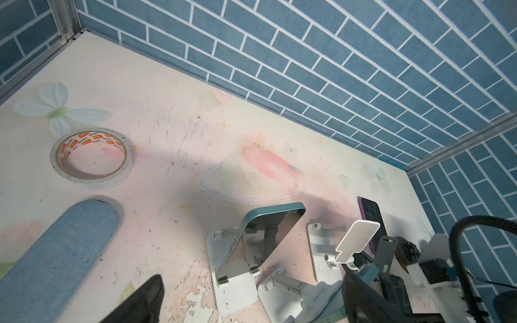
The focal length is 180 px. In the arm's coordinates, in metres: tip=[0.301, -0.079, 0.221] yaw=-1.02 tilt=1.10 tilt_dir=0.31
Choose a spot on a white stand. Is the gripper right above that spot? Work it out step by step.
White stand: pixel (329, 255)
Spot straight below the gripper: (184, 296)
Gap right in the picture ~ 0.239 m
Gap up in the picture ~ 0.060 m
Picture right, in the arm's axes = (cos(yaw), sin(yaw)) = (cos(-1.02), sin(-1.02)) = (0.523, -0.852)
Picture up, in the arm's axes = (-sin(yaw), cos(yaw)) = (0.852, 0.523)
Move = gap right * picture right + gap up * picture up = 0.239 * (0.523, -0.852) + 0.060 * (0.852, 0.523) = (0.176, -0.172) m
Goal = tip + move = (0.301, -0.079) + (0.176, -0.172) = (0.477, -0.251) m
Distance to move = sqrt(0.176**2 + (-0.172)**2) = 0.246 m
Lined up (within 0.02 m)? 0.246 >= 0.02, so no
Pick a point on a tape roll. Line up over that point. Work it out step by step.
Tape roll: pixel (85, 136)
Spot straight below the gripper: (184, 296)
Gap right in the picture ~ -0.190 m
Gap up in the picture ~ 0.197 m
Picture right, in the arm's axes = (cos(yaw), sin(yaw)) = (cos(-1.02), sin(-1.02)) = (0.523, -0.852)
Picture up, in the arm's axes = (-sin(yaw), cos(yaw)) = (0.852, 0.523)
Move = gap right * picture right + gap up * picture up = -0.190 * (0.523, -0.852) + 0.197 * (0.852, 0.523) = (0.068, 0.265) m
Goal = tip + move = (0.301, -0.079) + (0.068, 0.265) = (0.369, 0.186) m
Distance to move = sqrt(0.068**2 + 0.265**2) = 0.274 m
Lined up before moving (within 0.02 m)? 0.274 >= 0.02, so no
